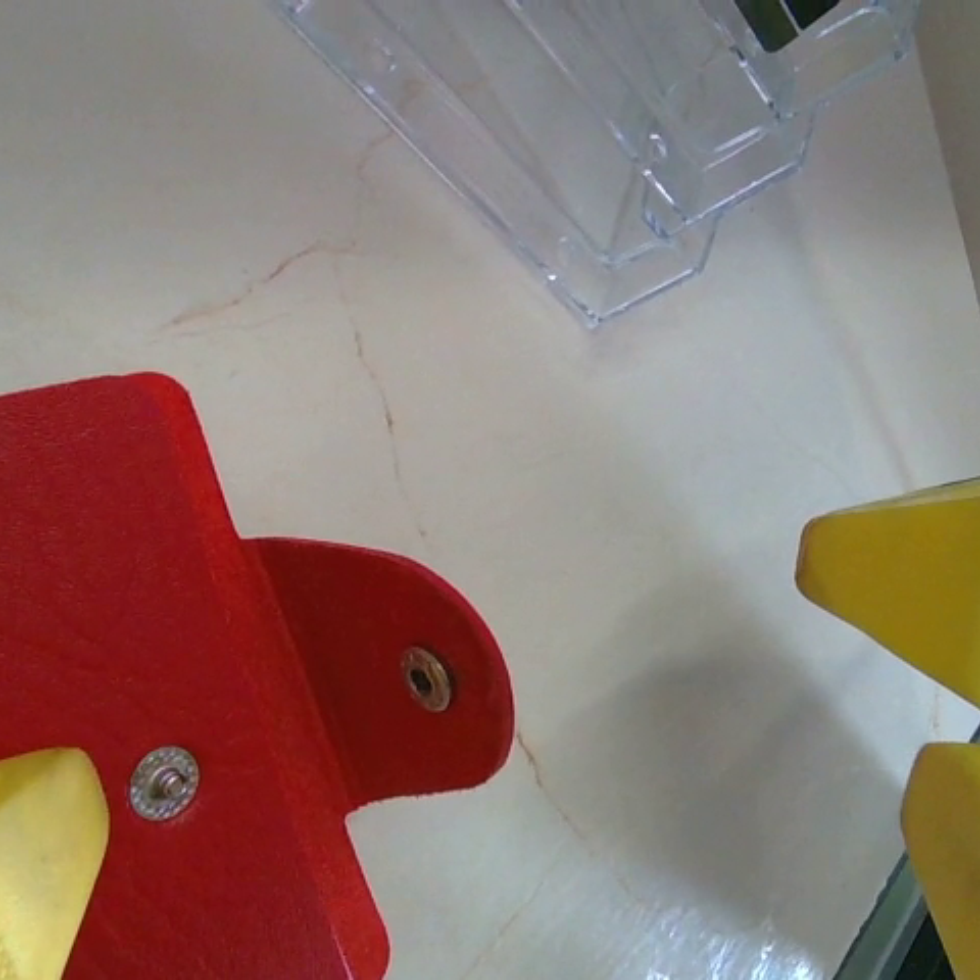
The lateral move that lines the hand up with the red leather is 5cm to the left.
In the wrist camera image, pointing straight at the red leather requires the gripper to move up.
